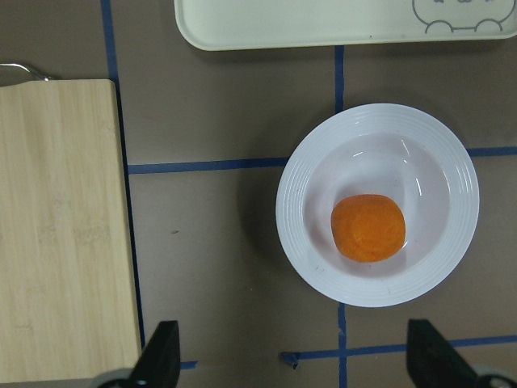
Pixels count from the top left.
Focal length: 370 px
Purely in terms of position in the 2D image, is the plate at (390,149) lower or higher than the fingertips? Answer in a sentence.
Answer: The plate at (390,149) is higher in the 2D image.
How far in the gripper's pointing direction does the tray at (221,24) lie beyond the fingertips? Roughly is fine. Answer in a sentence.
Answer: Looking down the gripper's axis, the fingertips are behind the tray at (221,24) by 25 cm.
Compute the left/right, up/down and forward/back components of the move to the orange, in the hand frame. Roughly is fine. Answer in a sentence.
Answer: Relative to the jaws and in their own frame, the orange is 9 cm to the right, 0 cm up and 21 cm forward.
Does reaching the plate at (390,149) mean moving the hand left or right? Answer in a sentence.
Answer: Relative to my fingers, the plate at (390,149) is on my right.
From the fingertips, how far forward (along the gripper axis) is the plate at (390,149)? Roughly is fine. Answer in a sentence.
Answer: Counting only the direction the gripper points, the plate at (390,149) is ahead of the jaw tips by 26 cm.
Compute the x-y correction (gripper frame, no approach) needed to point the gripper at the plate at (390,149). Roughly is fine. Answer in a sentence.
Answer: To center the plate at (390,149) on the tool axis, the gripper moves 13 cm to the right and 8 cm up.
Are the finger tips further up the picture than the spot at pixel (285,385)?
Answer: Yes.
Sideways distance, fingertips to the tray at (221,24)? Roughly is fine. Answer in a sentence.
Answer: Taken left-right from the claw, the tray at (221,24) is located 5 cm to the left.
